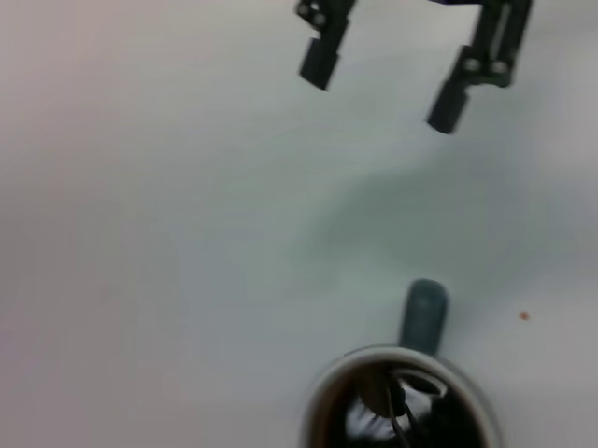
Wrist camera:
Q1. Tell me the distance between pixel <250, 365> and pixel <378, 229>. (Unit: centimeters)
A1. 11.1 cm

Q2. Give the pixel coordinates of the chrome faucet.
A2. This image doesn't seem to have a chrome faucet in it.

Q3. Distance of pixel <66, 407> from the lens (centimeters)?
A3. 35.6 cm

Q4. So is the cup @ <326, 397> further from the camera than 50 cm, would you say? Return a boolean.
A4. False

